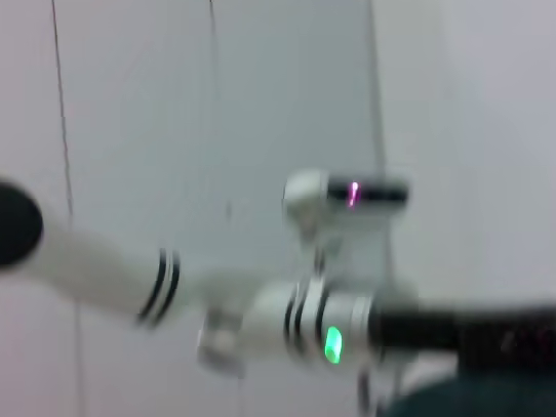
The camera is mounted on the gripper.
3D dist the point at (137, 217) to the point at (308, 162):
0.332m
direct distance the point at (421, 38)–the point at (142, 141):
0.522m
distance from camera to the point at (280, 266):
1.179m
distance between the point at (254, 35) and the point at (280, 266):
0.432m
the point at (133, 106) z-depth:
1.140m
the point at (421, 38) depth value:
0.990m
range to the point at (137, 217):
1.158m
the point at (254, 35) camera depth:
1.142m
